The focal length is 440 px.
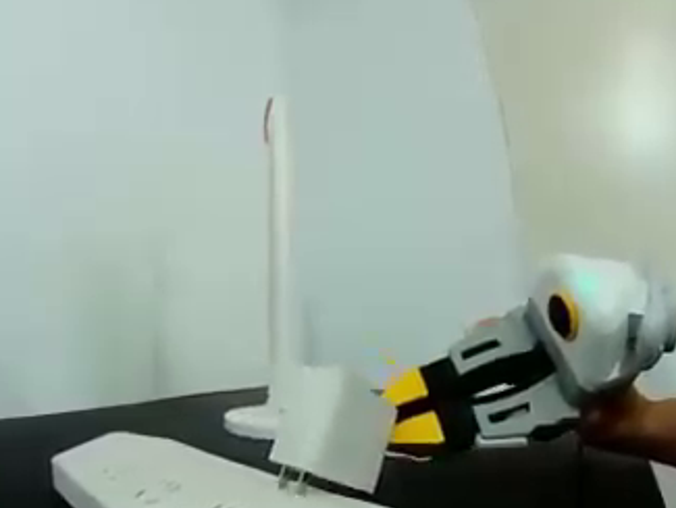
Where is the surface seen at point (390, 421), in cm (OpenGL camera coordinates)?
(3.0, -8.8, -22.4)

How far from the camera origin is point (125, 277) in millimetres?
645

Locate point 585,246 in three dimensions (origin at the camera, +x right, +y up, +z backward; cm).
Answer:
(44.3, 3.4, -70.2)

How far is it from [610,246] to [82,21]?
991 mm

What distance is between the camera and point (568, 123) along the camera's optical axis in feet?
2.42

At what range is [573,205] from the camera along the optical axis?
0.72 metres

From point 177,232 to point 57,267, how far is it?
24.3cm

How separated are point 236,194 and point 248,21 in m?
0.49

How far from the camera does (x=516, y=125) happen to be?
0.79 meters

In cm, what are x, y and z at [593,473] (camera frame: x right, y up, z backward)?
(21.9, -16.2, -28.5)

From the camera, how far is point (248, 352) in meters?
0.86

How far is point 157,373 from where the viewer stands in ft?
2.20

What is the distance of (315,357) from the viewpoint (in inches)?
37.49

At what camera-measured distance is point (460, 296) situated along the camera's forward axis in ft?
2.65

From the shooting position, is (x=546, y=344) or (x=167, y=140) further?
(x=167, y=140)

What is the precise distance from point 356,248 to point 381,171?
0.567 feet

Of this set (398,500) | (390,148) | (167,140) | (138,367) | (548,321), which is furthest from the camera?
(390,148)

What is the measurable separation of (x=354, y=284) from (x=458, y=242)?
239 millimetres

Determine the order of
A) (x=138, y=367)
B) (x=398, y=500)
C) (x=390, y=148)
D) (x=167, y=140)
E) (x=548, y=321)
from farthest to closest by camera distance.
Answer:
(x=390, y=148)
(x=167, y=140)
(x=138, y=367)
(x=398, y=500)
(x=548, y=321)

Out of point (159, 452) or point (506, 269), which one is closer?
point (159, 452)

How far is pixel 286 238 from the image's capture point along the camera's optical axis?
1.824 feet

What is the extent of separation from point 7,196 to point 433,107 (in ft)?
2.59

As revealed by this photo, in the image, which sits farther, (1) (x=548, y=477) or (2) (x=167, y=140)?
(2) (x=167, y=140)
